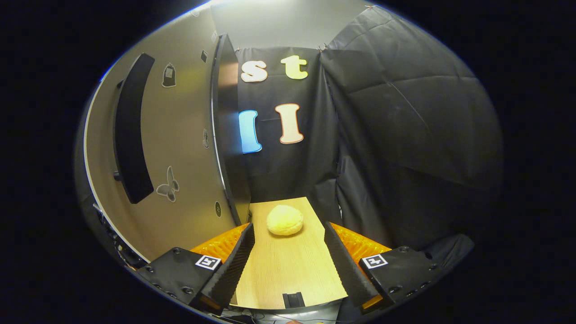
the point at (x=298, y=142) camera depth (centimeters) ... 95.2
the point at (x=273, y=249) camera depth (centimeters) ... 47.4
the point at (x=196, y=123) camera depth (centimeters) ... 24.5
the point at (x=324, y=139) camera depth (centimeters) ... 95.1
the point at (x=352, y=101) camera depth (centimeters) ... 65.9
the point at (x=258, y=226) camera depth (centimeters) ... 64.3
